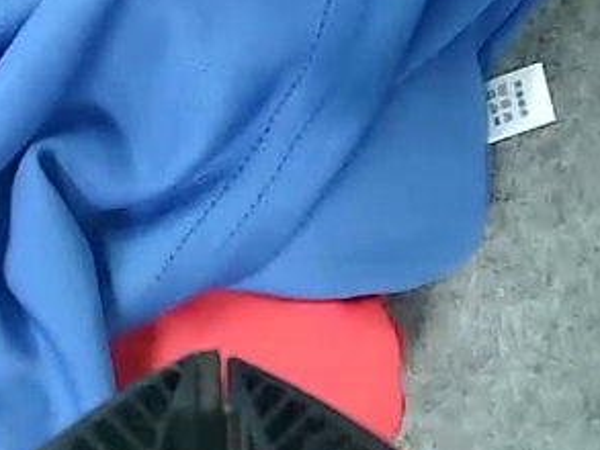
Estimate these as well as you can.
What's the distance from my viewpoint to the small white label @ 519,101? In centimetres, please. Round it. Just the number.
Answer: 21
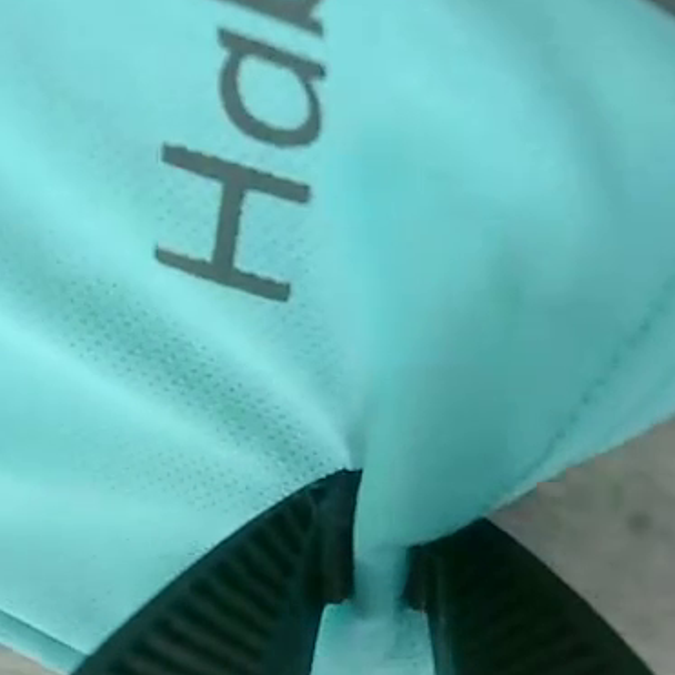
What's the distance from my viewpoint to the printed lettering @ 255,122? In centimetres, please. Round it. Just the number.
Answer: 11
